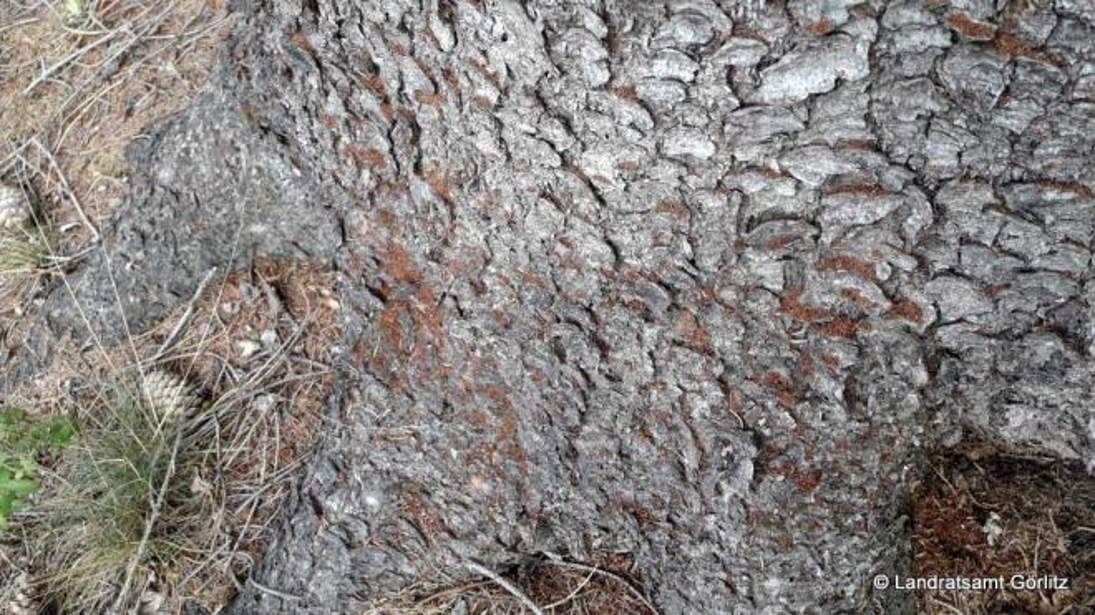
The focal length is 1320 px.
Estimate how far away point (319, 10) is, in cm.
105.1
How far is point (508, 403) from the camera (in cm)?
109.2
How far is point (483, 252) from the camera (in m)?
1.068
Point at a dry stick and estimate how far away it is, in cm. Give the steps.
Pixel: (67, 189)
Edge pixels: (35, 136), (98, 241)
Span in the image = √((98 − 35)² + (241 − 136)²) = 122 px
Real span ≈ 13.0 cm
Depth = focal length × real span / span in the image = 1320 × 13.0 / 122 = 140.7 cm
